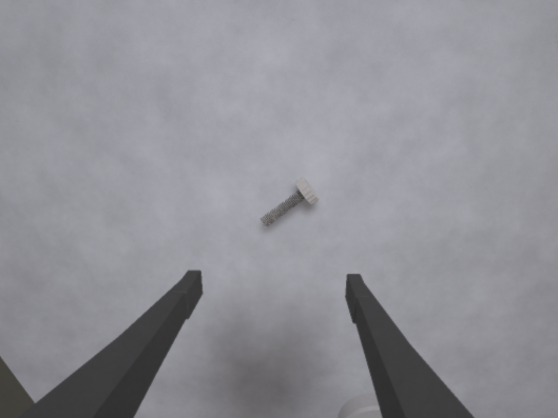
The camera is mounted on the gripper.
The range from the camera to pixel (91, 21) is two hundred fifty-six millimetres.
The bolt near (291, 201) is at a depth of two hundred seventy-nine millimetres.
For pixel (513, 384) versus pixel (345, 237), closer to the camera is pixel (345, 237).
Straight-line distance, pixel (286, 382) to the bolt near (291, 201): two hundred fifty-four millimetres.
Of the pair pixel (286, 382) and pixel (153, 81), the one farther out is pixel (286, 382).
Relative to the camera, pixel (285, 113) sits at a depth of two hundred seventy millimetres.
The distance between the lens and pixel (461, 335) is three hundred thirty-eight millimetres.
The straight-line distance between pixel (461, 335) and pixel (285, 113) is three hundred thirty-six millimetres.
